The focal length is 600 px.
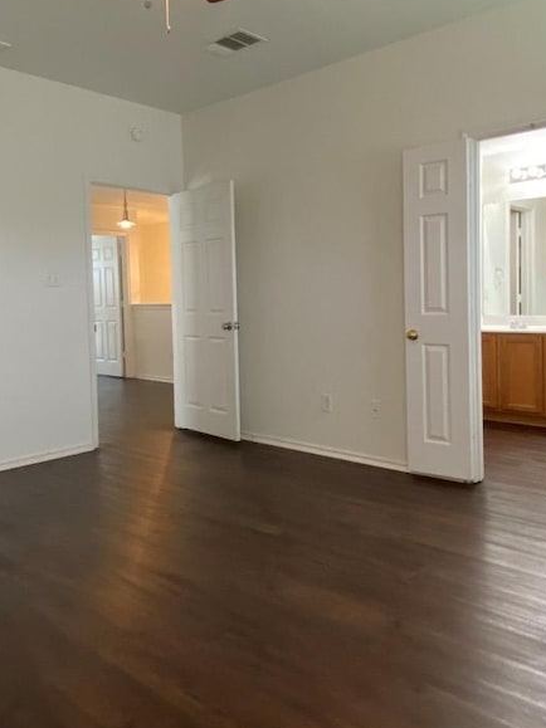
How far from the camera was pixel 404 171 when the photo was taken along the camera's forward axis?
3920 mm

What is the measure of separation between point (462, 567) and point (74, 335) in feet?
11.4

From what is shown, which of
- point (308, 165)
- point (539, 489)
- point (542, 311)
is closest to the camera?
point (539, 489)

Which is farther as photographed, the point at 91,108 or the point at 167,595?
the point at 91,108

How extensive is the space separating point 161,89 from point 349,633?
4.30m

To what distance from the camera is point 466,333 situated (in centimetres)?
379

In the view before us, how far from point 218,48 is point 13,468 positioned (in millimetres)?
3380

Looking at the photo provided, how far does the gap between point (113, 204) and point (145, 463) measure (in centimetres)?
514

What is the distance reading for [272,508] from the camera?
3.57 meters

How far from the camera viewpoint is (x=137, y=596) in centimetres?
257

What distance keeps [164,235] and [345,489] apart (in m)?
6.88

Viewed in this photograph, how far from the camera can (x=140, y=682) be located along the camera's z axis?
2.04 m

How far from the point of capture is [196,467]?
4.47 metres

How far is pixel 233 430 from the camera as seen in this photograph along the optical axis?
16.8ft

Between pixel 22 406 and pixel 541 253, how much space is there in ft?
16.7

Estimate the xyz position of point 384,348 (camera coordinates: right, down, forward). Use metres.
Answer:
(0.80, -0.12, 4.30)

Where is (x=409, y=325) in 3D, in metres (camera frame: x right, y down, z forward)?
(0.92, -0.27, 4.03)

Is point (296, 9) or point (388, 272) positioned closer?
point (296, 9)

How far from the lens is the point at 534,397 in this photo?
5434 mm

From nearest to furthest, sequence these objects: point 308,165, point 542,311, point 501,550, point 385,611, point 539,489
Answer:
1. point 385,611
2. point 501,550
3. point 539,489
4. point 308,165
5. point 542,311

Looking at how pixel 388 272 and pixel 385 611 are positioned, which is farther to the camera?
pixel 388 272

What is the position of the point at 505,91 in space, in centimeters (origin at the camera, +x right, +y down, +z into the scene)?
(143, -168, 355)

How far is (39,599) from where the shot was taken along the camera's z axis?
8.50 ft
